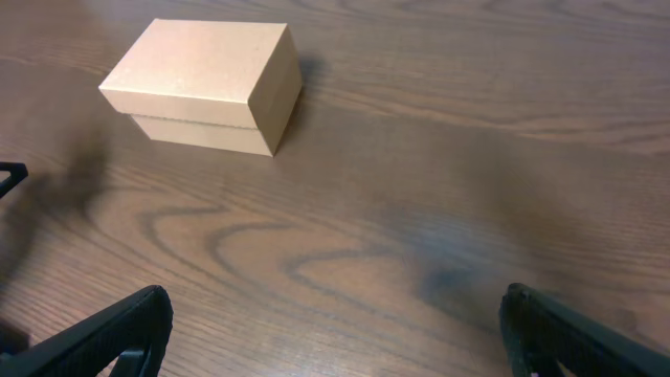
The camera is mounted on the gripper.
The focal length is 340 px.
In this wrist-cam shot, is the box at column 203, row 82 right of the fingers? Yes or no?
No

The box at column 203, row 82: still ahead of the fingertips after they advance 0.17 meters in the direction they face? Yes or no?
Yes

